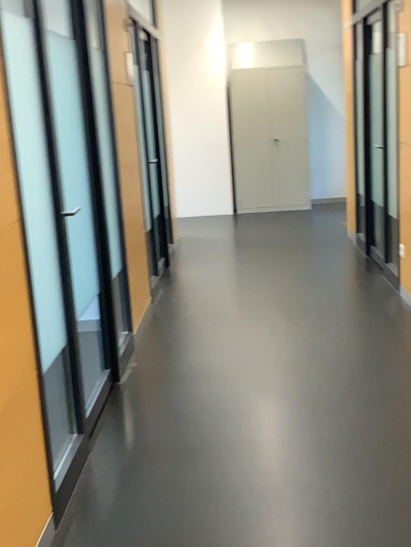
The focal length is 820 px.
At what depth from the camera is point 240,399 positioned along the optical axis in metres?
3.94

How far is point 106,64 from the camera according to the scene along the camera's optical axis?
177 inches

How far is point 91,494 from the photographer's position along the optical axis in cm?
304

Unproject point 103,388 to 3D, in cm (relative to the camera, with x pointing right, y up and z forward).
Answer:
(-52, -58, 409)

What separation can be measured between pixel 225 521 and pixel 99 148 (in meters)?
2.16

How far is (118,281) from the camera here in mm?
4448

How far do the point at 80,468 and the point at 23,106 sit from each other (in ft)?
4.69

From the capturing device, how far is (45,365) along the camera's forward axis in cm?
279

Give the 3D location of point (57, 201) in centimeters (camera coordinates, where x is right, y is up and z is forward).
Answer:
(-62, 30, 340)

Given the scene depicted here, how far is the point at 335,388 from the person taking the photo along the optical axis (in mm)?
4018

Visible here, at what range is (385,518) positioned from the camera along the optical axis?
2715 millimetres

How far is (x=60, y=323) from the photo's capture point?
10.4ft

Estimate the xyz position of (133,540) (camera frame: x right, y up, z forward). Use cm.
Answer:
(-24, -89, 269)

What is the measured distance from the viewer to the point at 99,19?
436 cm
